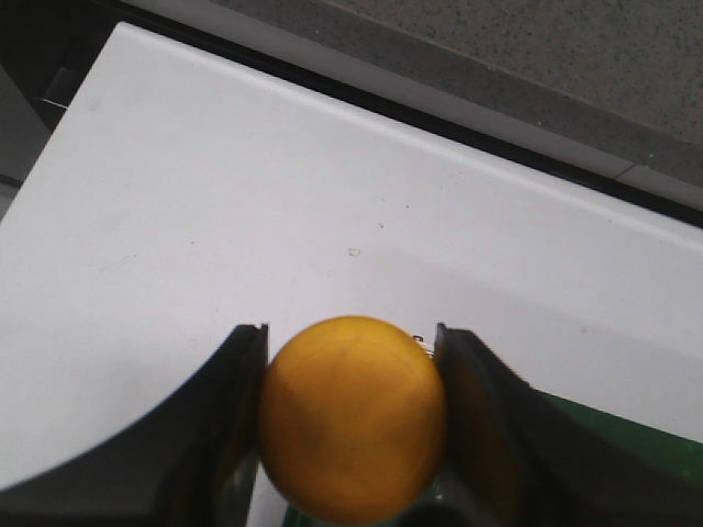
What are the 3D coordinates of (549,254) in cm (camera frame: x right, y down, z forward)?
(15.1, 1.2, 41.4)

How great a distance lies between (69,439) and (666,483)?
344mm

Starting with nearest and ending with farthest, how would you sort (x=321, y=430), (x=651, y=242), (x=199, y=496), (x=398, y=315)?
1. (x=199, y=496)
2. (x=321, y=430)
3. (x=398, y=315)
4. (x=651, y=242)

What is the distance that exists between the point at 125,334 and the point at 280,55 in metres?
0.23

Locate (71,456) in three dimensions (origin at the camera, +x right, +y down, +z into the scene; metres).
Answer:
(-0.167, 0.129, 0.323)

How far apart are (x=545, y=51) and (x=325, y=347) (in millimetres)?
314

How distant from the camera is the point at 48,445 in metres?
0.32

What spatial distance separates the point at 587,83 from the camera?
1.153 ft

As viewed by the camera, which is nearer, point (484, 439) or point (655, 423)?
point (484, 439)

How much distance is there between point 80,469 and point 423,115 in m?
0.40

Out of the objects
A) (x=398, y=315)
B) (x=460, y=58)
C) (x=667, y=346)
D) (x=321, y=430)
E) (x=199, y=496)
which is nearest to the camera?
(x=199, y=496)

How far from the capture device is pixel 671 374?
39.9 cm

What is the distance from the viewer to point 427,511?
0.601 ft

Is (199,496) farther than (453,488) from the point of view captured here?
No

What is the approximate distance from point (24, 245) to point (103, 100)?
117 millimetres

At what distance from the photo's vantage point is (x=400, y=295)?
0.39 meters

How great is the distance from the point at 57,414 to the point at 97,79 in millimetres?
234

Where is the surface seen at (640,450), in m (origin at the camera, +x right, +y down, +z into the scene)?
(0.163, 0.119, 0.306)

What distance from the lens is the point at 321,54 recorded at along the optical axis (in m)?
0.39

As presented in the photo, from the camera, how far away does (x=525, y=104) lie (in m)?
0.36

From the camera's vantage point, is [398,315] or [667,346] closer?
[398,315]

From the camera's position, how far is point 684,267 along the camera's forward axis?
0.43 metres

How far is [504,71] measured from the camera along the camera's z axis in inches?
13.59
